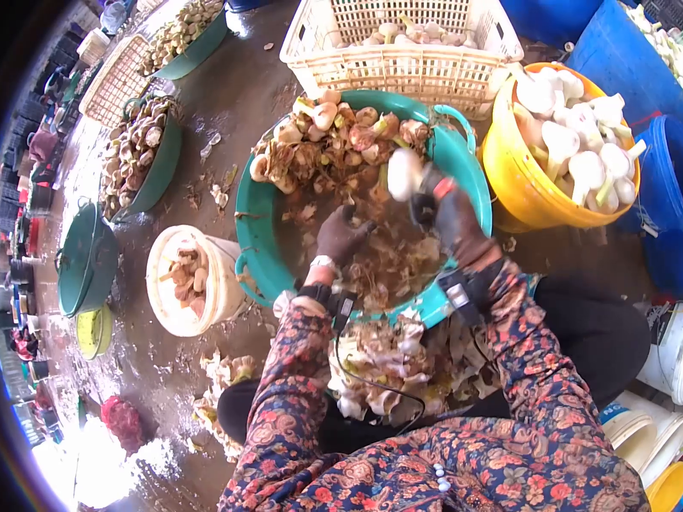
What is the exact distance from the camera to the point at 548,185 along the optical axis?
0.268 m

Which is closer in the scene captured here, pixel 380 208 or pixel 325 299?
pixel 325 299

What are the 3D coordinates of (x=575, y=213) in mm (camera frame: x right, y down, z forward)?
(328, -64, 262)

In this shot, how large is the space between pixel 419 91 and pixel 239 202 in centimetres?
51.1

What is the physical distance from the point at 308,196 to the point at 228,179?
343 millimetres

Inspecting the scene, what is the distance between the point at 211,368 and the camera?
2.410 feet

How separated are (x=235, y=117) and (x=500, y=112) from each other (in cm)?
83.4

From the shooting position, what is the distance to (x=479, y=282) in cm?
25.9

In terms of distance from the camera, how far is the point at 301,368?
337 millimetres

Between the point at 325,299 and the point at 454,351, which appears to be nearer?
the point at 325,299

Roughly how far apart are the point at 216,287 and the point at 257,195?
0.231m

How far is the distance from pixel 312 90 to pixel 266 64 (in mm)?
454

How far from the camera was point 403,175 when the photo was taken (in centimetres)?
32.0

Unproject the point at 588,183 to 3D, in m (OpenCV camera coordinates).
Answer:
(0.339, -0.107, 0.236)

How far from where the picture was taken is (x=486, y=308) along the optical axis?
0.885 feet

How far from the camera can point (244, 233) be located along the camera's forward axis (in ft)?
1.835

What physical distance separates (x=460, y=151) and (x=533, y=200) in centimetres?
21.3

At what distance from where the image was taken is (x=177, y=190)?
0.845 metres

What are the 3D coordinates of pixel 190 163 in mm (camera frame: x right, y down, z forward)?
(-574, -336, 820)

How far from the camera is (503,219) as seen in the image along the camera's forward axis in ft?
1.847
